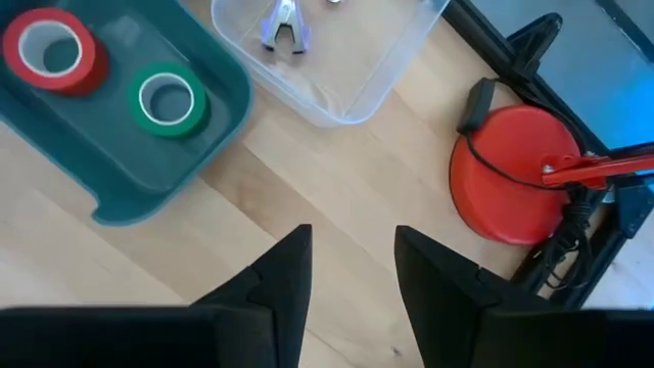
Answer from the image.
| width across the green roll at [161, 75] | 6 centimetres |
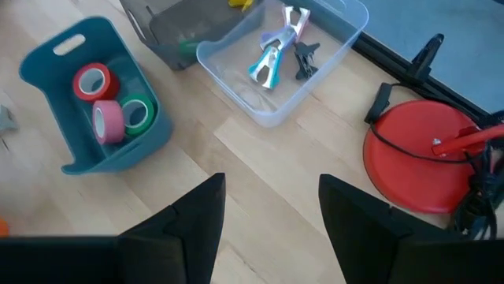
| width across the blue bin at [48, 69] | 14 centimetres |
